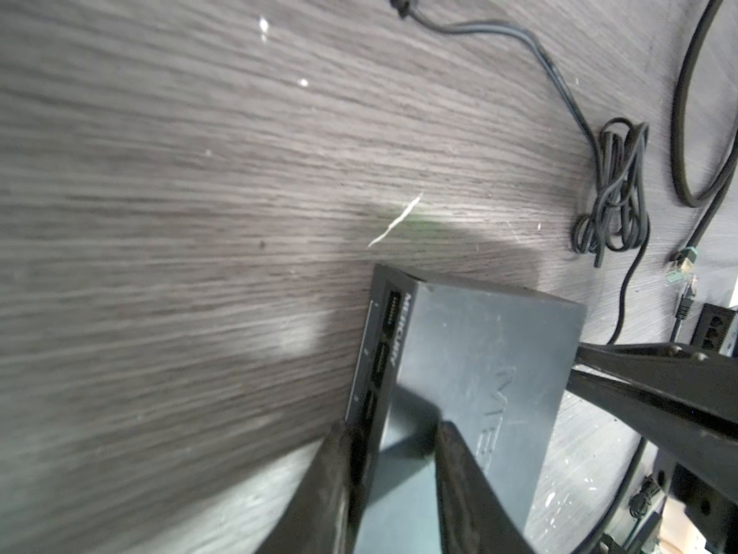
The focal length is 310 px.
The actual distance between the spot at (302,337) and the spot at (528,374) is close to 81 mm.
In camera coordinates, the spot at (528,374) has a depth of 109 mm.
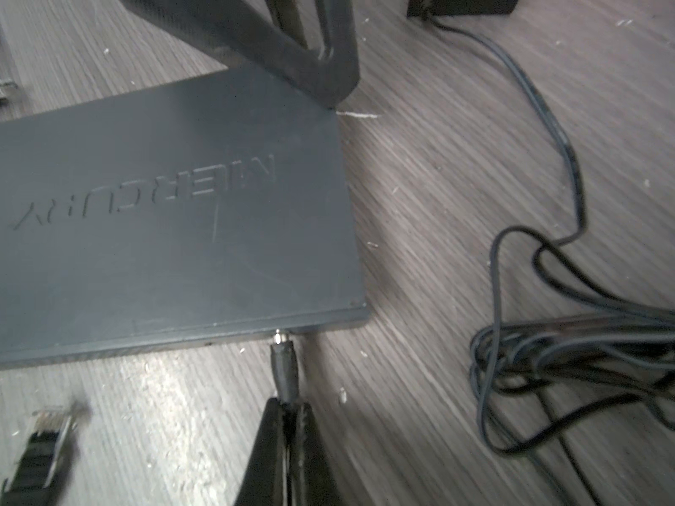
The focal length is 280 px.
The actual distance between the spot at (593,120) and the spot at (66,84) is close to 273 mm.
In camera coordinates, the spot at (146,181) has a depth of 111 mm.
